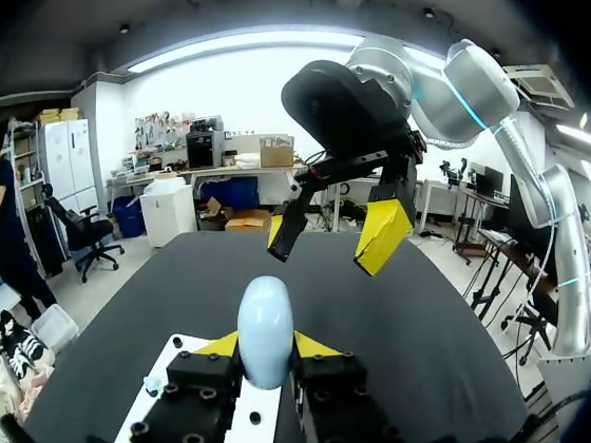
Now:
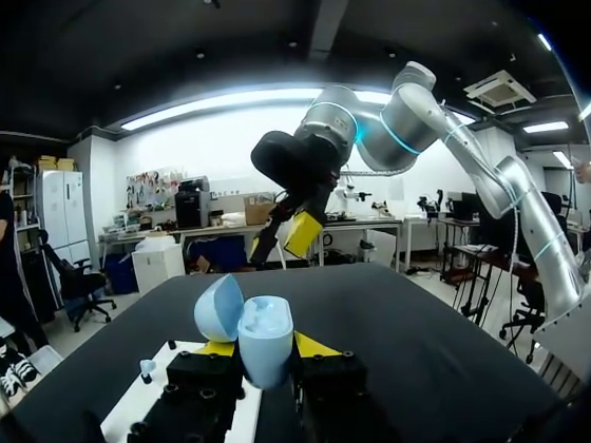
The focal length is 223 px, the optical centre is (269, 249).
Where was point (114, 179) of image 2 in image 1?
[122, 122]
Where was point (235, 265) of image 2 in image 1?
[248, 206]
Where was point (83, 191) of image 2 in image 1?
[89, 137]
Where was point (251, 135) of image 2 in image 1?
[275, 75]
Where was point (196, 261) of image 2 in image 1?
[207, 202]
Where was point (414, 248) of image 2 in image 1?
[430, 211]
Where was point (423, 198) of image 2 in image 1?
[446, 163]
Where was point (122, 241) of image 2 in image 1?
[131, 183]
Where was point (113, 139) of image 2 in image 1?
[120, 82]
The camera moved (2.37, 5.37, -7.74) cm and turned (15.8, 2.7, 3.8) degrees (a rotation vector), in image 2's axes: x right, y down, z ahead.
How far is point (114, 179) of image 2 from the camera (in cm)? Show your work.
Match in image 1: (122, 122)
Lens distortion: too large to triangulate
Depth: about 313.3 cm
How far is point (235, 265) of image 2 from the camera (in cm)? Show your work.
Match in image 1: (248, 206)
Lens distortion: small
With the camera's turn undone = (248, 206) rotated by (-15.8, -2.7, -3.8) degrees = (237, 270)
Disparity in y = 270 - 265 = 5 px, too small to triangulate
Depth: about 282.2 cm
